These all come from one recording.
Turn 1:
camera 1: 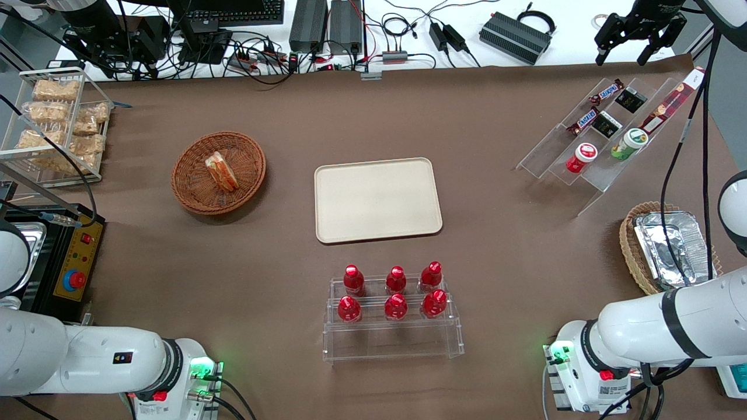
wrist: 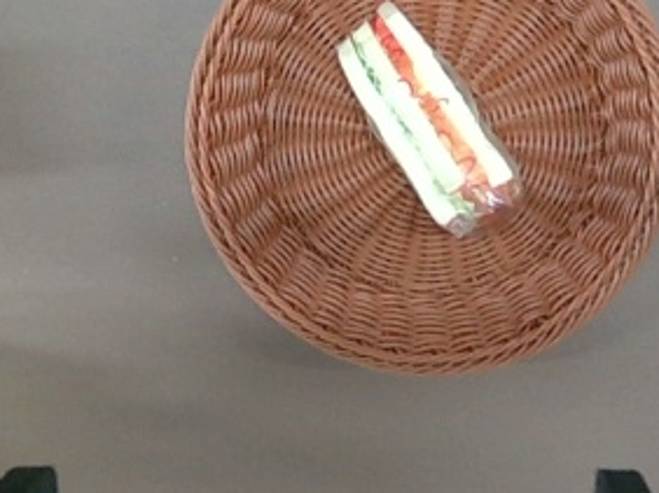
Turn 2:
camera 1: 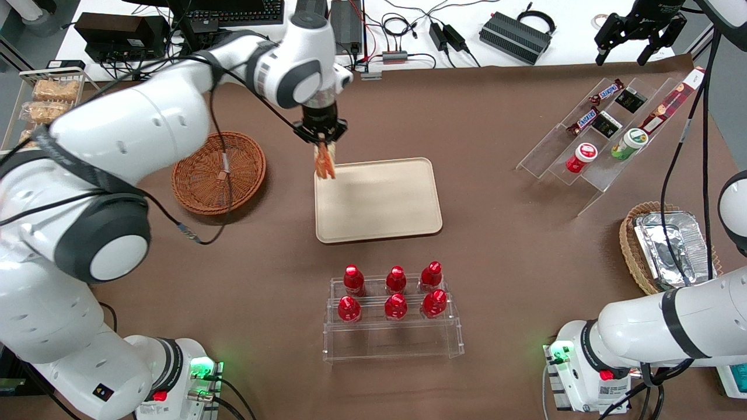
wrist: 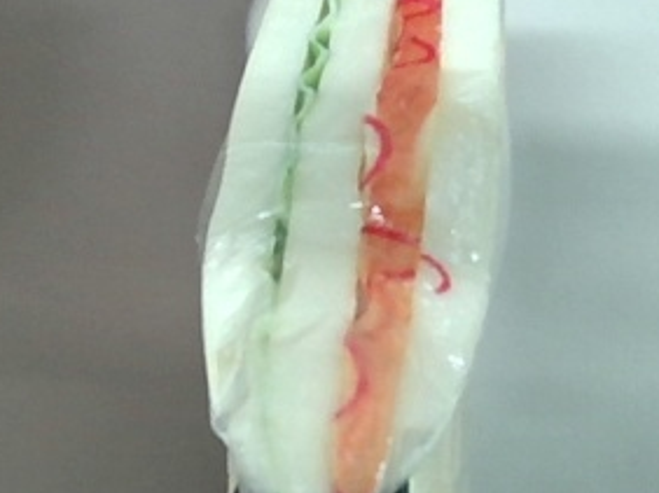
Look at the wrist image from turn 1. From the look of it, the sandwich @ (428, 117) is 48.6 centimeters from the camera.
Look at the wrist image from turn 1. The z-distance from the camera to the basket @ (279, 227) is 58.9 centimeters.
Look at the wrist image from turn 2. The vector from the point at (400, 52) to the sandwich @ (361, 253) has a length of 4.6 centimeters.
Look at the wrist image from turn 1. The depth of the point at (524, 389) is 62.0 centimeters.
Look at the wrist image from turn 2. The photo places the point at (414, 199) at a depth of 14.9 centimeters.
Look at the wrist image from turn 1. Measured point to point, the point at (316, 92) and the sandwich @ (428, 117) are 11.1 centimeters apart.
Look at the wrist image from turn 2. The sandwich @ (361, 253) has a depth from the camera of 14.5 centimeters.
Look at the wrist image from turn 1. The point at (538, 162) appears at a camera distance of 56.8 centimeters.
